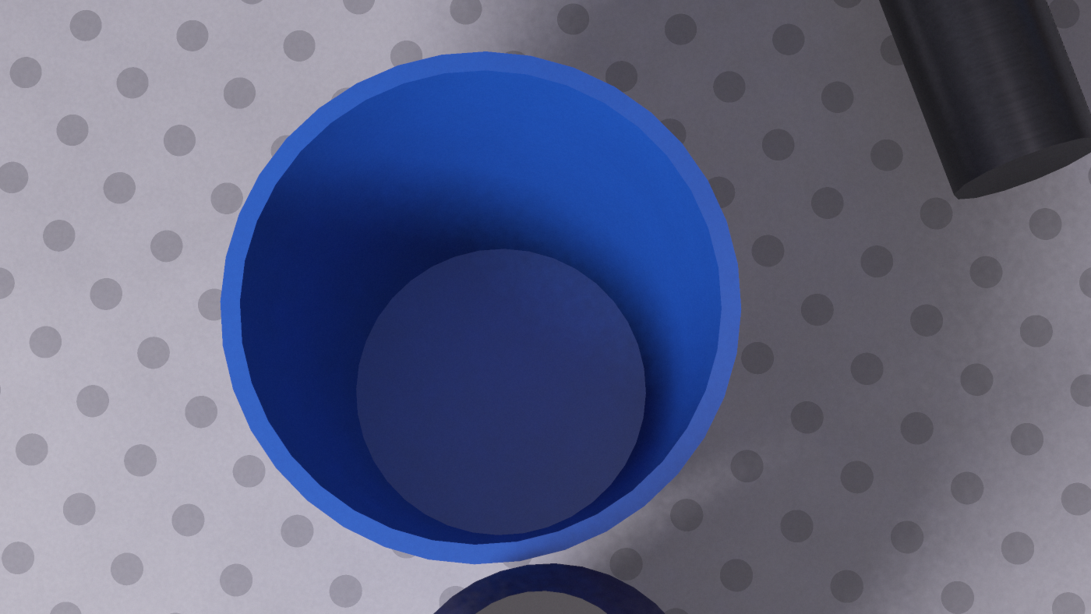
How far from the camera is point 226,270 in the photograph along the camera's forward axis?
651 millimetres

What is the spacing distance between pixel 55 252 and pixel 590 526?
0.462ft

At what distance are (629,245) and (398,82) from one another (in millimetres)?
63

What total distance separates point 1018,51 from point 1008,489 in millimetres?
75

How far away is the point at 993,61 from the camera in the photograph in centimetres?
71.5

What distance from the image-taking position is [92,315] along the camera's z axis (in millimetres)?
738

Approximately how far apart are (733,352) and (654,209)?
0.038 metres

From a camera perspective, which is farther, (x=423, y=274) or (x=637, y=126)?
(x=423, y=274)

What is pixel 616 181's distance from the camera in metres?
0.681

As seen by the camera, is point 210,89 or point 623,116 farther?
point 210,89

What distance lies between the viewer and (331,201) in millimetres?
679

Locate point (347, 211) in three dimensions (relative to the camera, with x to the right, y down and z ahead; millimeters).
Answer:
(-32, -15, 688)

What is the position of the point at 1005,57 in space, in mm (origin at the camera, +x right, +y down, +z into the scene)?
(77, -42, 715)

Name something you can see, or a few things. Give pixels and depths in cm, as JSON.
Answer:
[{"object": "cup", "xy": [480, 308], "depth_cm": 73.2}]

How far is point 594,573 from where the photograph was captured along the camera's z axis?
635mm

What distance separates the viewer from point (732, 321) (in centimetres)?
64.8

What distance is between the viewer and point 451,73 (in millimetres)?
656
